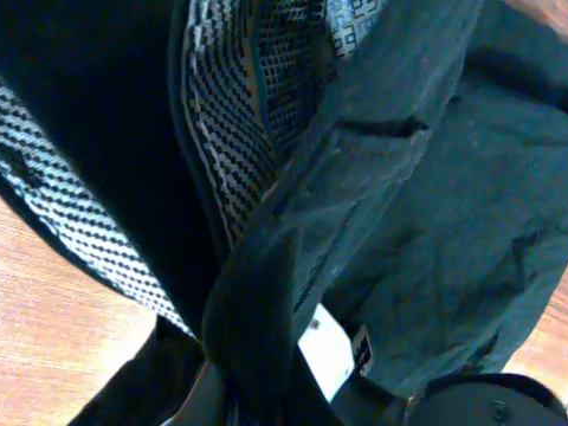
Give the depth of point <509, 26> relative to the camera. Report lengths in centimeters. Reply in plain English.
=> The image puts point <509, 26> at a depth of 27.2 cm.
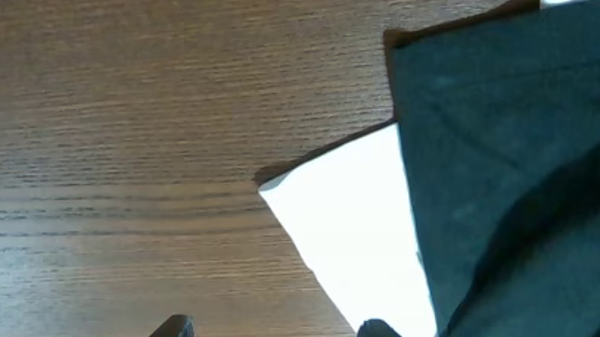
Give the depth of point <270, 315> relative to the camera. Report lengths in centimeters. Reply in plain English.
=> The image puts point <270, 315> at a depth of 25.2 cm.
